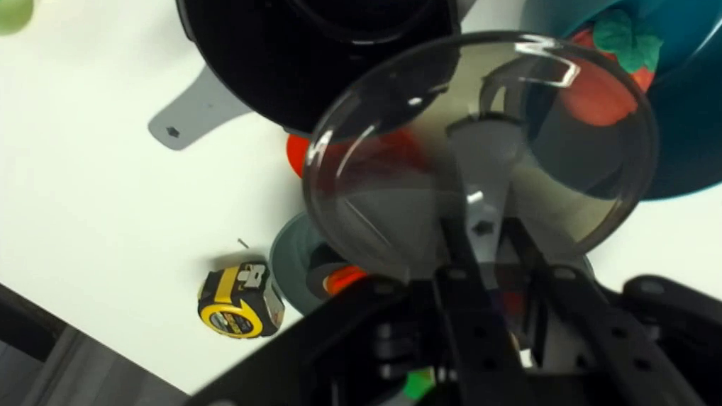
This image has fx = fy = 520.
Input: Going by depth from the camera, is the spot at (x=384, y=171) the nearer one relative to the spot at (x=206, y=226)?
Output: Yes
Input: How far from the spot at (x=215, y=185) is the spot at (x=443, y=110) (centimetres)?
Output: Approx. 30.7 centimetres
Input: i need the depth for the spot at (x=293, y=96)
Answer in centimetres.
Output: Approx. 25.3 centimetres
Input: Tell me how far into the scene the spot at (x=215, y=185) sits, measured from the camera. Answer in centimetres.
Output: Approx. 42.5 centimetres
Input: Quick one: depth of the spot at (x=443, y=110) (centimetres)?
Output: Approx. 15.3 centimetres
